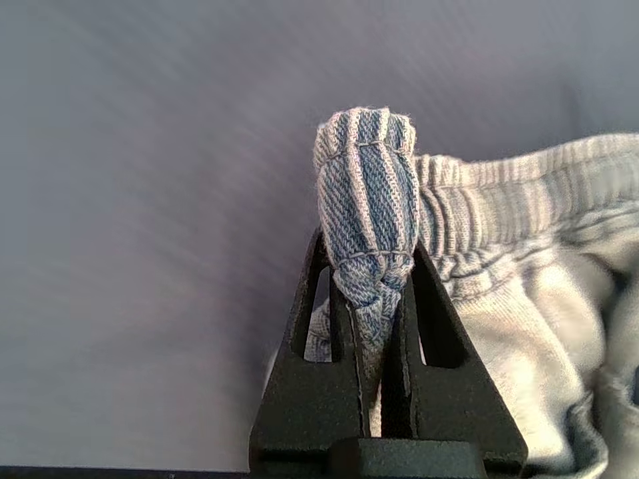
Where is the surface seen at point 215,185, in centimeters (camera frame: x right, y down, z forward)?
(-4.7, -2.4, 20.0)

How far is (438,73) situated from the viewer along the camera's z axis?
228 millimetres

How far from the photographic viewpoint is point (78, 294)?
0.186 meters

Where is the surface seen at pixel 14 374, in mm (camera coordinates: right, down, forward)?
(-128, 57, 182)

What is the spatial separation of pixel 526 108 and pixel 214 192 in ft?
0.591

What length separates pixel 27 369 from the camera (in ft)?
0.600

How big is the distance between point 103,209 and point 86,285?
0.111 feet

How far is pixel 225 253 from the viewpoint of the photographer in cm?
20.1

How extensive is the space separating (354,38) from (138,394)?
0.644ft

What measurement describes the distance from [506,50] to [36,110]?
234 mm

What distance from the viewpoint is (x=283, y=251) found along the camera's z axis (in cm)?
20.8

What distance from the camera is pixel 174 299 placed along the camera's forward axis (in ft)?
0.642

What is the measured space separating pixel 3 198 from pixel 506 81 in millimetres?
251

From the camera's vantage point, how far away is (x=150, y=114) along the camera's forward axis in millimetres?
191

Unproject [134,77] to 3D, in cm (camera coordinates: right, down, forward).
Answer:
(-8.0, -7.0, 18.9)

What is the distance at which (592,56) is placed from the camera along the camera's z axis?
252 millimetres

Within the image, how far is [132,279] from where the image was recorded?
0.191 m

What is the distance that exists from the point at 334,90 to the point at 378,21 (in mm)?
43
